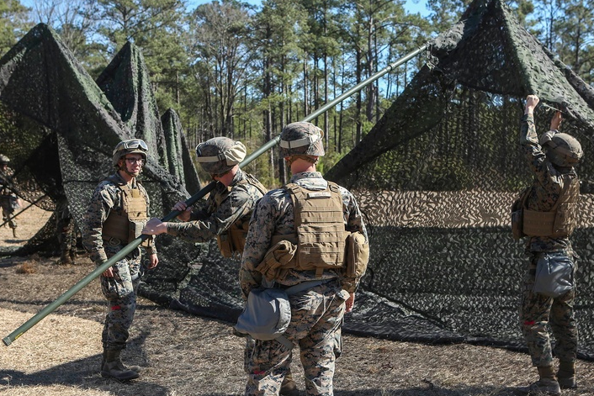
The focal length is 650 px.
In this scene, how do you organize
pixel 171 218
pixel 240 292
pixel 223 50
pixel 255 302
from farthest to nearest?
pixel 223 50, pixel 240 292, pixel 171 218, pixel 255 302

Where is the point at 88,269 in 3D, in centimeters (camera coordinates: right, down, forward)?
(-323, 111, 1017)

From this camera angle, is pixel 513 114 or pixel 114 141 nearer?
pixel 513 114

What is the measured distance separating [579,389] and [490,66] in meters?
2.89

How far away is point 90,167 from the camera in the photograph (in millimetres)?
8541

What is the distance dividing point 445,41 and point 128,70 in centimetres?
612

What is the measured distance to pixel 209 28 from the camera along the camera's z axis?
41.2 m

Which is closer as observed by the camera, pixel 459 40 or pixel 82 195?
pixel 459 40

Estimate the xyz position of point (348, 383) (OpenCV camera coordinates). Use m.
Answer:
(0.41, 1.46, 5.05)

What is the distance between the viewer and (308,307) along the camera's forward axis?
3359 millimetres

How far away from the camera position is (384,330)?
6.48m

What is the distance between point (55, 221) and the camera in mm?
11250

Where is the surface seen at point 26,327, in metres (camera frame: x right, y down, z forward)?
(-1.48, 0.71, 3.59)

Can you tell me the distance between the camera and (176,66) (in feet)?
140

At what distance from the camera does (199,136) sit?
5609cm

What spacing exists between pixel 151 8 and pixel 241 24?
632 cm

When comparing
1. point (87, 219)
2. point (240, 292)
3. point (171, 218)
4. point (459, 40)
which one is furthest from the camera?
point (240, 292)

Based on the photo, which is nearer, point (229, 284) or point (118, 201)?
point (118, 201)

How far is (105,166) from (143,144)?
3393 mm

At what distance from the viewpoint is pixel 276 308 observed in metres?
3.22

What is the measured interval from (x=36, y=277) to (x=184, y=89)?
36.3m

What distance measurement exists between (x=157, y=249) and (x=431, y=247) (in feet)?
12.1

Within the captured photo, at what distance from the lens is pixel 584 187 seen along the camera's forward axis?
5.59 meters
